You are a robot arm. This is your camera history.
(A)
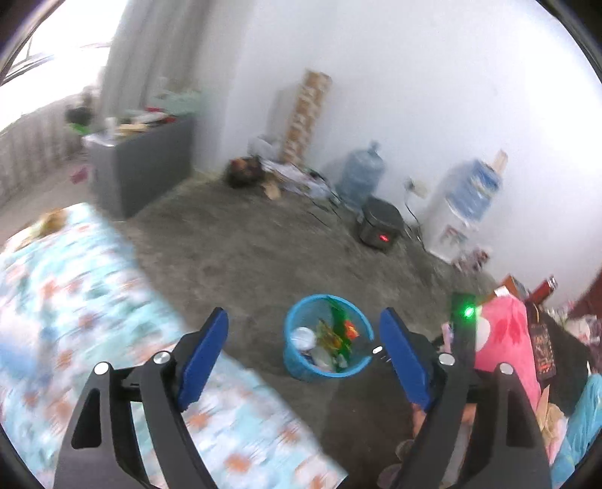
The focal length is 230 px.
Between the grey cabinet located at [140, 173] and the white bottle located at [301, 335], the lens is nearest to the white bottle.
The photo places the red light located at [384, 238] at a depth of 1.215 m.
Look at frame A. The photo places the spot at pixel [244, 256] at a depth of 0.982 m.
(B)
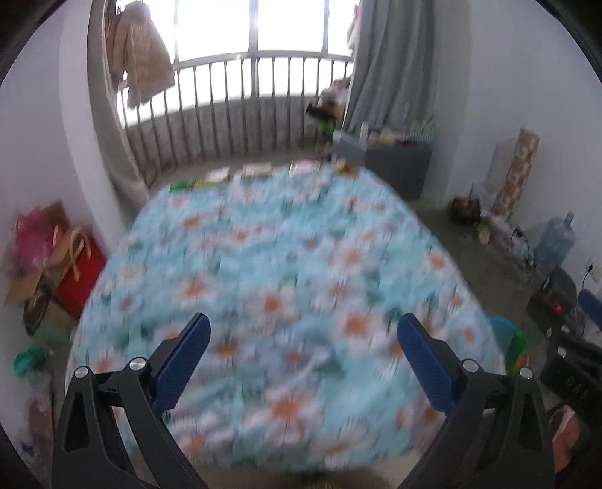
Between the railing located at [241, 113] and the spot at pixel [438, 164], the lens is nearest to the spot at pixel [438, 164].
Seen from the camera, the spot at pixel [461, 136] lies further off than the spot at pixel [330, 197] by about 0.621 m.
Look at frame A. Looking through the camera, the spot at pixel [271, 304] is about 0.854 m away.
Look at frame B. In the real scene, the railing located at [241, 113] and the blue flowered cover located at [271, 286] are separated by 2.216 m, point to point.
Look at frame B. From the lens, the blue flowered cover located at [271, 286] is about 0.281 m away.
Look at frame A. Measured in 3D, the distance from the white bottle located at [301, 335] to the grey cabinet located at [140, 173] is 1.018 m.
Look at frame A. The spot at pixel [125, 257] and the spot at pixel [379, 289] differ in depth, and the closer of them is the spot at pixel [125, 257].
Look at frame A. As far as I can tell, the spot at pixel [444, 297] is 1.191 m from the camera.
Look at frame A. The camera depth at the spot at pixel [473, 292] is 1.311 m.
